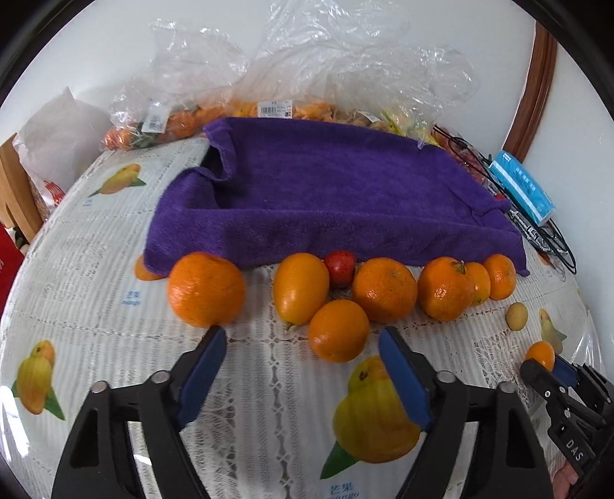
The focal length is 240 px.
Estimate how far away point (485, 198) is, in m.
0.22
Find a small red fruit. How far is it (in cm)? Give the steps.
Pixel: (340, 268)
Endpoints: (337, 251), (348, 287)
Span in pixels = sqrt((348 - 337)**2 + (287 - 251)**2) = 38 px
Real span ~ 2.4 cm
Distance = focal length * real span / span in pixels = 240 * 2.4 / 38 = 15.2 cm
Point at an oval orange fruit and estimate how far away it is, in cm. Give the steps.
Pixel: (301, 287)
Endpoints: (301, 253), (301, 325)
Span in pixels = 325 - 253 = 72 px
Real span ~ 4.0 cm
Distance = focal length * real span / span in pixels = 240 * 4.0 / 72 = 13.3 cm
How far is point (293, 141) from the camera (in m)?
0.28
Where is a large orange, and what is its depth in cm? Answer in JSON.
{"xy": [206, 294], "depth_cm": 10.7}
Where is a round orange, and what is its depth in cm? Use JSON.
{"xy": [339, 336], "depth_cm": 11.1}
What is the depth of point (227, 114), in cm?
31.2
